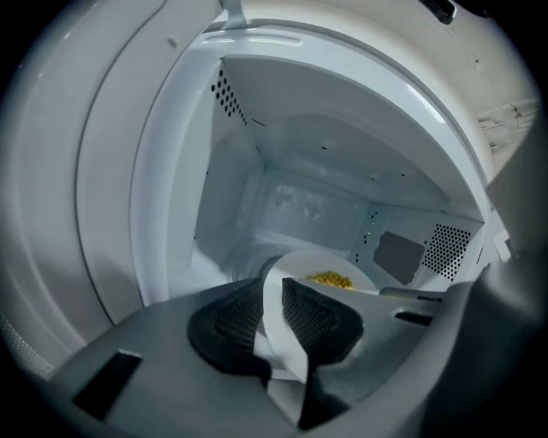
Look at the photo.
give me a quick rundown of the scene A gripper with dark ridged fingertips is holding the rim of a white dish with some yellow food on it. Around it is the pale interior of what looks like a microwave, with perforated vent areas on the walls and the door open.
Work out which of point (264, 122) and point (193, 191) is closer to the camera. point (193, 191)
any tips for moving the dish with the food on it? Keep it level, grip the rim firmly
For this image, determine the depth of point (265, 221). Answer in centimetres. 32.0 cm
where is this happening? The gripper is at the open door of what looks like a microwave.
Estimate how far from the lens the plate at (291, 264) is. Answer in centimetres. 13.2 cm
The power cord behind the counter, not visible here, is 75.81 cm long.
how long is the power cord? 75.81 cm
